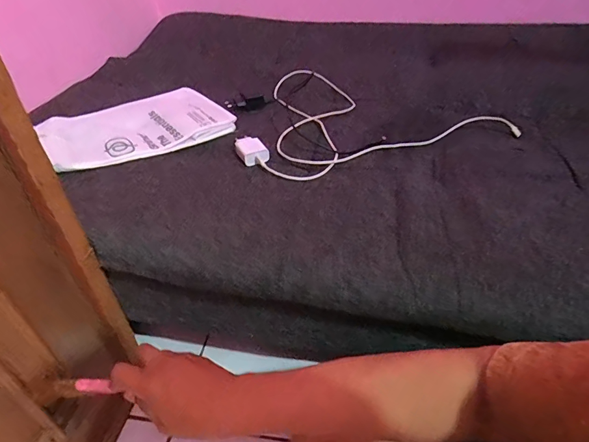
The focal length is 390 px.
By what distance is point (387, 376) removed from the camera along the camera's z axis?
0.359 m

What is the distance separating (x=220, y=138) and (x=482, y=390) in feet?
1.893

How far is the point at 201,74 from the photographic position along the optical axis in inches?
41.45

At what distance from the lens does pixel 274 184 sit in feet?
1.946

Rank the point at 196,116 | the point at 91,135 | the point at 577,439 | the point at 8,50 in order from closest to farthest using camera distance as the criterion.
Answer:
the point at 577,439, the point at 91,135, the point at 196,116, the point at 8,50

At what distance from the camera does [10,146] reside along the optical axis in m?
0.387

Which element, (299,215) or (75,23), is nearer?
(299,215)

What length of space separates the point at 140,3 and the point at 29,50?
547 millimetres

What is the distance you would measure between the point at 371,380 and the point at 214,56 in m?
0.940

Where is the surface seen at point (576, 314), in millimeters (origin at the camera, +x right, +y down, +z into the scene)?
(305, 102, 423)

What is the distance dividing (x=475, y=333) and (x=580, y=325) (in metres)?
0.105

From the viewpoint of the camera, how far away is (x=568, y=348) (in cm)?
31.1

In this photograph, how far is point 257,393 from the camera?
0.359 m

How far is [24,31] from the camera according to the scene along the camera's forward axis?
0.943 meters

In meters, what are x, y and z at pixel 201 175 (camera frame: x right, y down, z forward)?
(-0.146, -0.071, 0.613)

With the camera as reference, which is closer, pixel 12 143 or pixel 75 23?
pixel 12 143

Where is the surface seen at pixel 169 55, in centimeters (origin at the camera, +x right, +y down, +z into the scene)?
(-34.1, -45.1, 106.4)

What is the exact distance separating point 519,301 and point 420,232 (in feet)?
0.435

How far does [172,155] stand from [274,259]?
30.7cm

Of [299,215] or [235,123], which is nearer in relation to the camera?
[299,215]

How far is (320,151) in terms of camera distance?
669 mm

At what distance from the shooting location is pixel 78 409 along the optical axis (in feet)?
1.714

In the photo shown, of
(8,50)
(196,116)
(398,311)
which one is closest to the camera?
(398,311)
